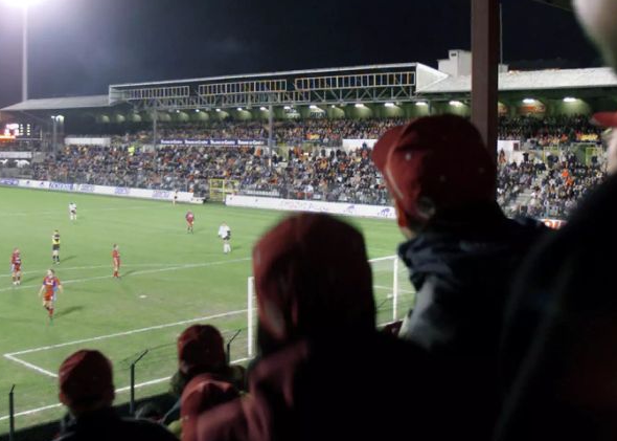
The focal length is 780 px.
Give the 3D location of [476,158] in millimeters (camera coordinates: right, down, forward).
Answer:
(483, -177, 2205)

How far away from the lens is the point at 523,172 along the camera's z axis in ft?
155

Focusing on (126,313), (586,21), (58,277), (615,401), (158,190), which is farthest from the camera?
(158,190)

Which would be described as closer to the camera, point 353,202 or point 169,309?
point 169,309

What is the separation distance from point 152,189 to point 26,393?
48994mm

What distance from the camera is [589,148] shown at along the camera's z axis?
47.4 m

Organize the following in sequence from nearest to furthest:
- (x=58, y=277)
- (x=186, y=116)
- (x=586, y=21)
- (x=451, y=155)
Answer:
(x=586, y=21) < (x=451, y=155) < (x=58, y=277) < (x=186, y=116)

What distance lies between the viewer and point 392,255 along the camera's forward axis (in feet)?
104

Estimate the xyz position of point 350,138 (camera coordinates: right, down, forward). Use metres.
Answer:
(3.41, -6.58, 62.14)

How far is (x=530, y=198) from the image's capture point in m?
43.8

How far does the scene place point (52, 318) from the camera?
22.9 metres

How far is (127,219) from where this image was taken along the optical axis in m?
48.2

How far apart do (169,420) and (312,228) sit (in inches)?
180

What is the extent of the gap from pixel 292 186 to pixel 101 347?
37060 millimetres

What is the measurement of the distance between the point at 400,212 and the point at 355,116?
63714 mm

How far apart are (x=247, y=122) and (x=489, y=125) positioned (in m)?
67.1

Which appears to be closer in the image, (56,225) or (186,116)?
(56,225)

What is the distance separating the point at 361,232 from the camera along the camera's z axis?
6.05 ft

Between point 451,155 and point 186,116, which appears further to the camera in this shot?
point 186,116

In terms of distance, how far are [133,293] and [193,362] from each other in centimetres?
2293

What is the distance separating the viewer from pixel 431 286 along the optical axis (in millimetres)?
2021

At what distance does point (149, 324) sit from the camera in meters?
22.3

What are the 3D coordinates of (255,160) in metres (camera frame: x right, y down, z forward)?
(-4.55, -5.16, 67.05)
